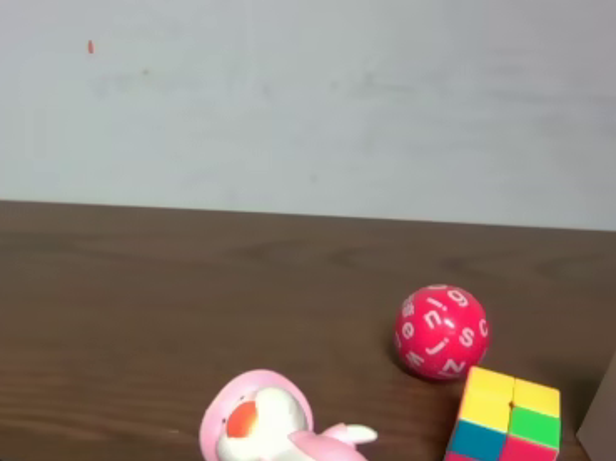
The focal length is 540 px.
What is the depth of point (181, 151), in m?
0.571
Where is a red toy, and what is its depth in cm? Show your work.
Location: (441, 328)
Edge pixels: (441, 284), (441, 378)
Apparent span = 378 - 284 = 94 px
True span ~ 6.2 cm
Distance from the camera = focal length * true span / apparent span = 540 * 6.2 / 94 = 35.6 cm
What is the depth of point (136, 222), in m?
0.575
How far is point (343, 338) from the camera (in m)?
0.418
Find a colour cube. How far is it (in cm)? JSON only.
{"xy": [499, 458], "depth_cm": 27.8}
